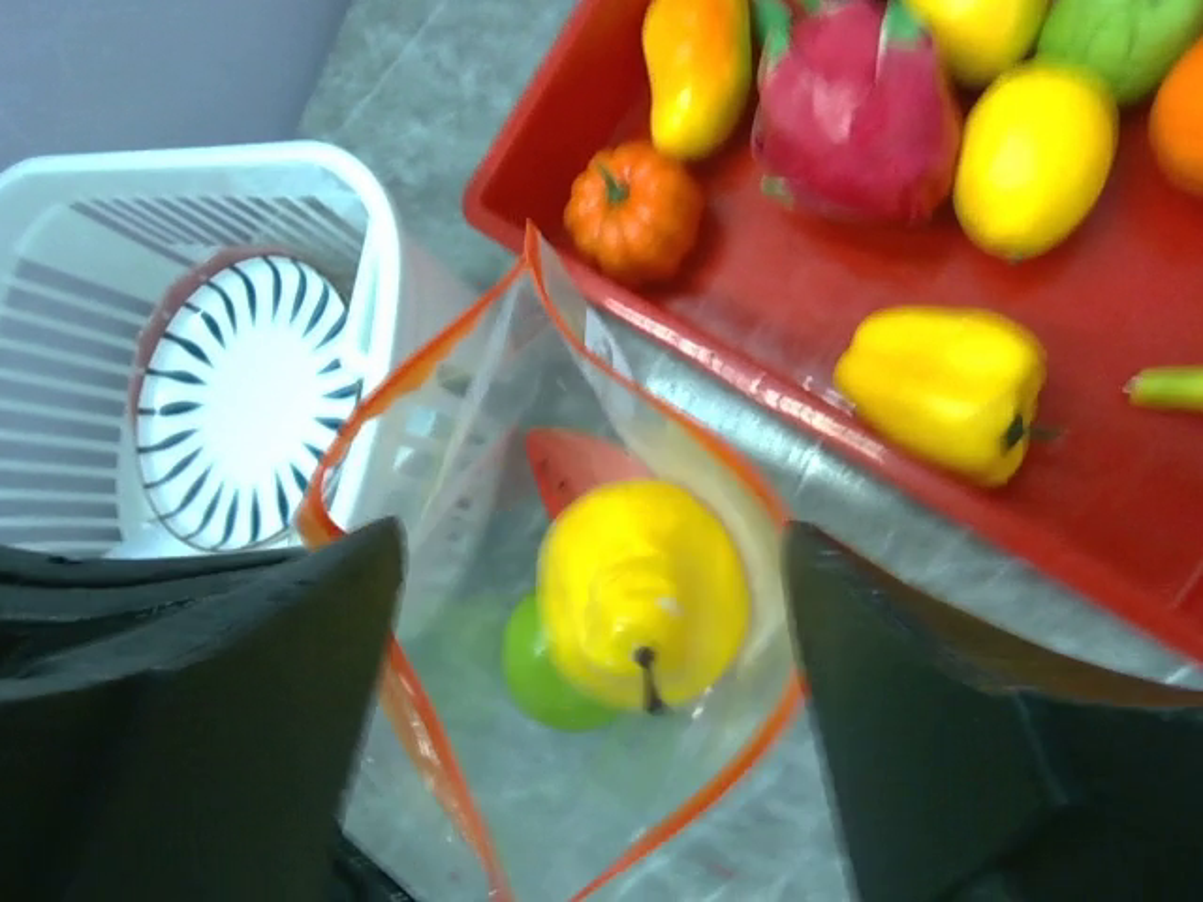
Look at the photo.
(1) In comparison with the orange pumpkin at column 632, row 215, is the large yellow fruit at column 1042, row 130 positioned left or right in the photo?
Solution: Right.
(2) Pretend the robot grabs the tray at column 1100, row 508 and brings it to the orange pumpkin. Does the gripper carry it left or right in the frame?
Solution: Left.
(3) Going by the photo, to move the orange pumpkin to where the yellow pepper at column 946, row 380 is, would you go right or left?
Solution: Right.
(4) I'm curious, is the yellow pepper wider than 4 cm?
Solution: Yes.
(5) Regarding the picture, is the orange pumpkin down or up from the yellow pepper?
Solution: Up.
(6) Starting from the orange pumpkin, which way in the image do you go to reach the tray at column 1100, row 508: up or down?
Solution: Down.
